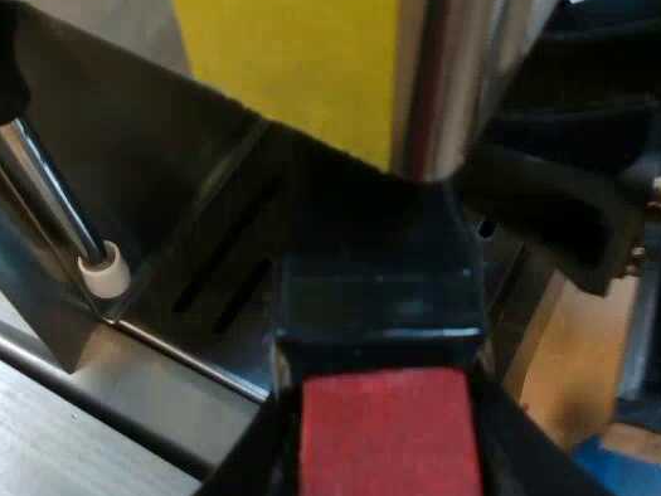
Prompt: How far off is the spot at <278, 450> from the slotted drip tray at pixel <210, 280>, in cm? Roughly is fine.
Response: 17 centimetres

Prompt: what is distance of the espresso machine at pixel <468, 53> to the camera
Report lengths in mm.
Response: 72 millimetres

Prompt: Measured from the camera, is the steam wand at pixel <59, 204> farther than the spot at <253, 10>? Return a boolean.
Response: true

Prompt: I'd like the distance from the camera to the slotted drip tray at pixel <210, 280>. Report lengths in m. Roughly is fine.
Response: 0.26 metres

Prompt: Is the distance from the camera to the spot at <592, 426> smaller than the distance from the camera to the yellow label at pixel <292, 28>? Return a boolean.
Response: false

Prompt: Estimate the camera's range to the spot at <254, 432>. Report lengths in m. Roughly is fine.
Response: 0.10 metres

